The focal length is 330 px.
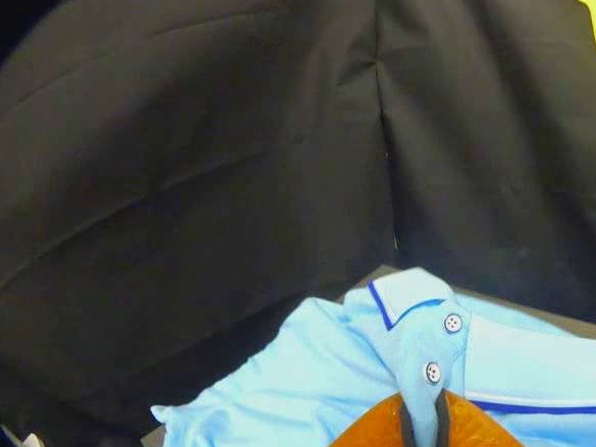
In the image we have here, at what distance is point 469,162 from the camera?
657 millimetres

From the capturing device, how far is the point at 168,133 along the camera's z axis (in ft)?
1.89

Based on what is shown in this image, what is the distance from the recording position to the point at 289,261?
724 millimetres

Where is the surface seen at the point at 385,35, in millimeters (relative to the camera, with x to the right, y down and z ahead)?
(144, -508, 649)

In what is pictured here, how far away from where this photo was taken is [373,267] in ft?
2.68

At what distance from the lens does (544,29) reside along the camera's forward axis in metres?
0.43

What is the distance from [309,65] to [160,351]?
73.6cm

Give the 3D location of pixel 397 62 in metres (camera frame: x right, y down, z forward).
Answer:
(0.182, -0.425, 0.658)

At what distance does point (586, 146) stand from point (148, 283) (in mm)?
913

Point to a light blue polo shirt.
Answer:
(303,392)

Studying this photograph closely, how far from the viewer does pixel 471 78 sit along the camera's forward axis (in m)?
0.58

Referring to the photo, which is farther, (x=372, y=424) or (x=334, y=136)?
(x=334, y=136)

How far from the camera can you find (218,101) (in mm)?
600

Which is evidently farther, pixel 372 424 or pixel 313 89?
pixel 313 89

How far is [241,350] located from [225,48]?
728 mm

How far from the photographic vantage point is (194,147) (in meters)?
0.60

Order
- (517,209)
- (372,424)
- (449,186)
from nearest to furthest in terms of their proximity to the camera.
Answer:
(372,424) < (517,209) < (449,186)

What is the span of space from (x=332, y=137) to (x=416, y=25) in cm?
35.3
